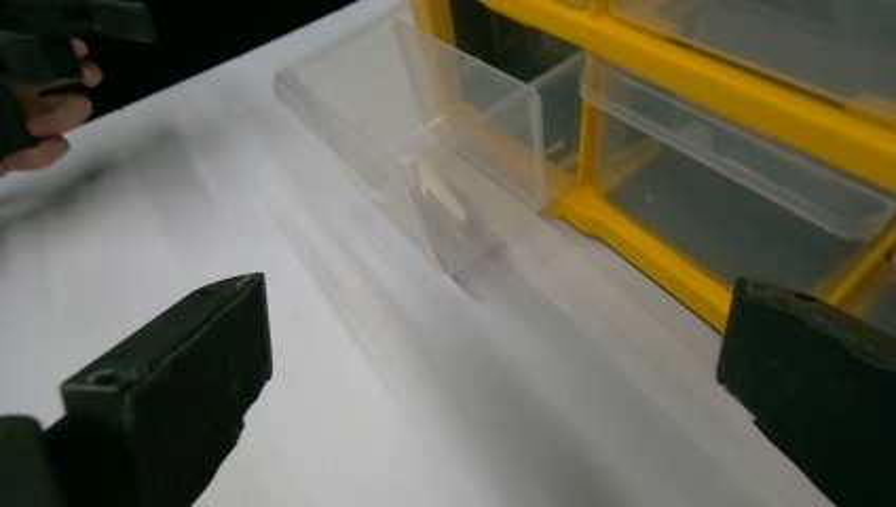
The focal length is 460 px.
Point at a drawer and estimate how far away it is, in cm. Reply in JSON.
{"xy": [759, 212], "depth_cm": 17.2}
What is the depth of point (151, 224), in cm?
33.7
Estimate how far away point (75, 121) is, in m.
0.350
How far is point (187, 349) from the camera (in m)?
0.063
